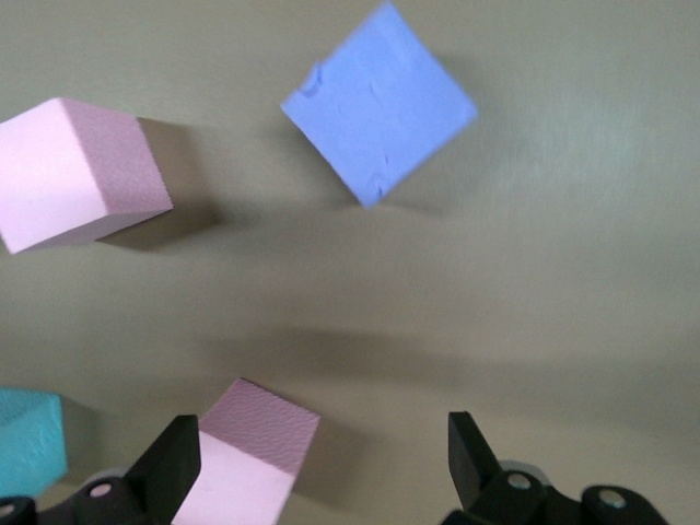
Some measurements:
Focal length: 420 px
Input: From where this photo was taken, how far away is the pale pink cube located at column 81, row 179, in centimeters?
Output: It's roughly 20.3 cm from the lens.
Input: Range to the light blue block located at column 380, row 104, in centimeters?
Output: About 17.8 cm from the camera.
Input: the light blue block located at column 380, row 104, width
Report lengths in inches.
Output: About 2.4 in, judging by the image.
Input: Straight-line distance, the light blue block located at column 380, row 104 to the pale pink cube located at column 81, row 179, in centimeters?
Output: It comes to 14.7 cm.
